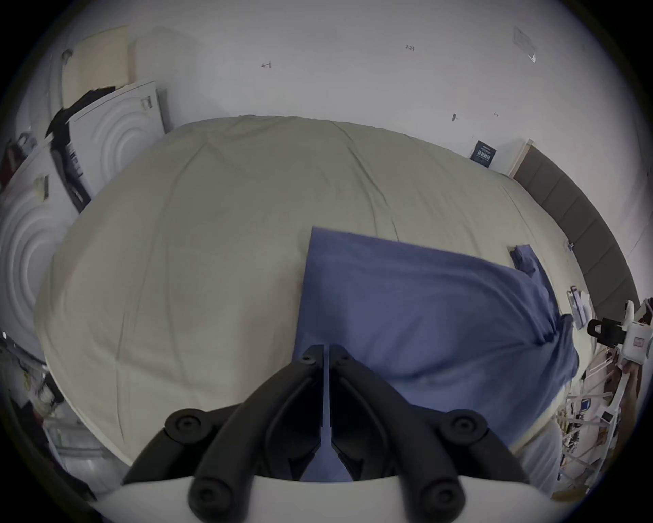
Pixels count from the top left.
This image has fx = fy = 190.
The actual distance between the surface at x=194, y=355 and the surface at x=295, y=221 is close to 22.9 centimetres.
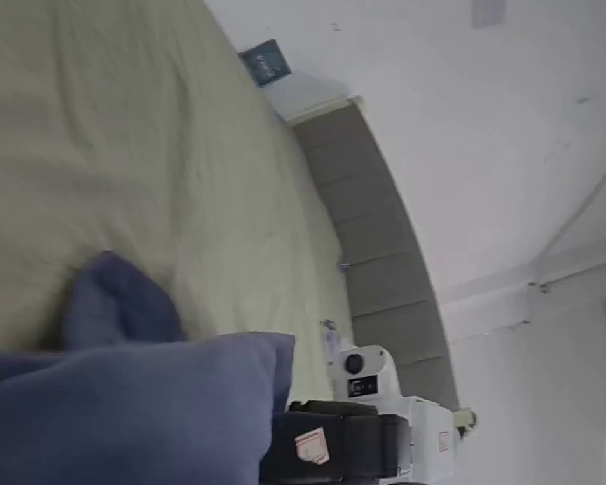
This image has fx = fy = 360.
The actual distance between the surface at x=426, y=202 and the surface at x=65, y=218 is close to 182.9 centimetres.
